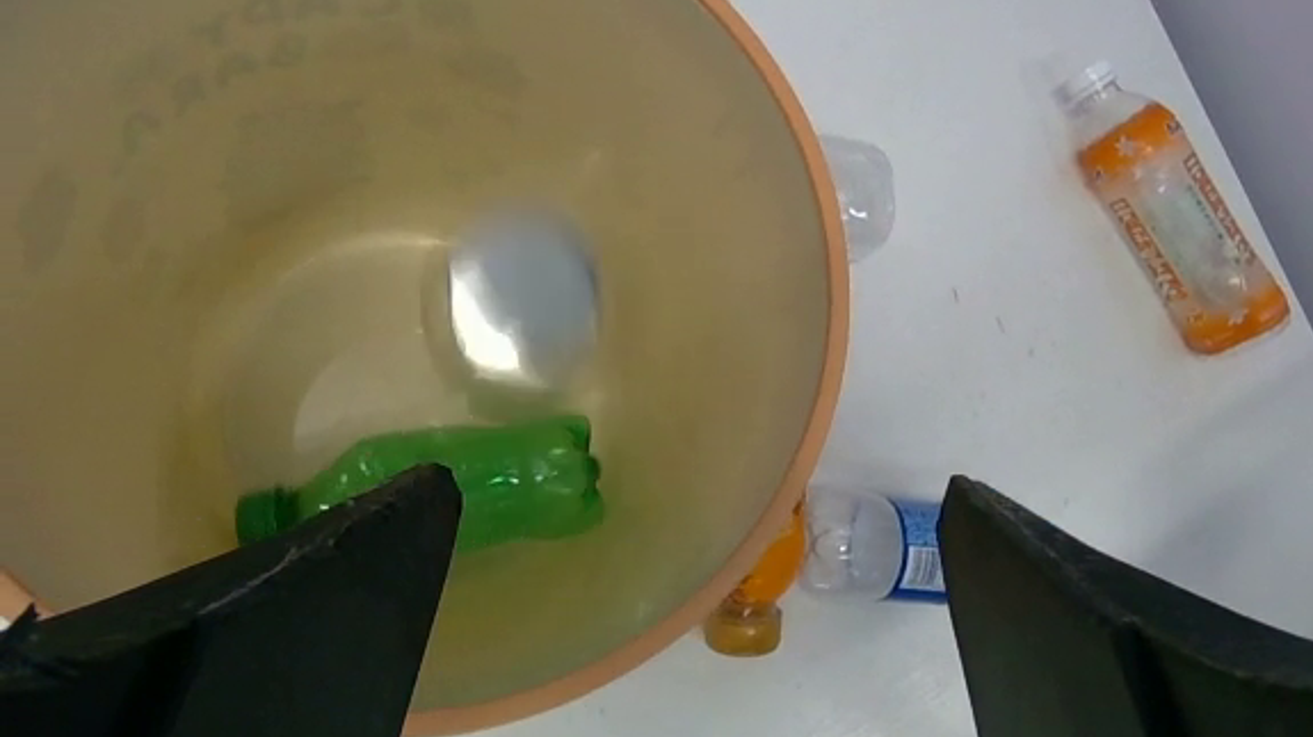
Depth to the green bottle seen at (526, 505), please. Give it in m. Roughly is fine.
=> 0.35 meters or so.
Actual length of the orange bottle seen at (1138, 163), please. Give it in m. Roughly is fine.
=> Around 0.21 meters, longest side.
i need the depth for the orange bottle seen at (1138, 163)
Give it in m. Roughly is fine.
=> Around 0.58 meters.
